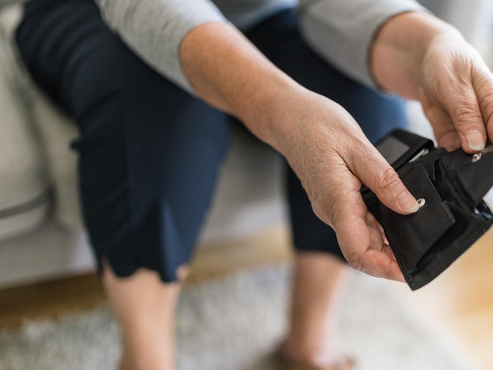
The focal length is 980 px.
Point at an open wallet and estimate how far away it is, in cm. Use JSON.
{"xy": [436, 202], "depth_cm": 66.1}
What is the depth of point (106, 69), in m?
0.852
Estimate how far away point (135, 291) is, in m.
0.861
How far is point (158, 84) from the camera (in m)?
0.849
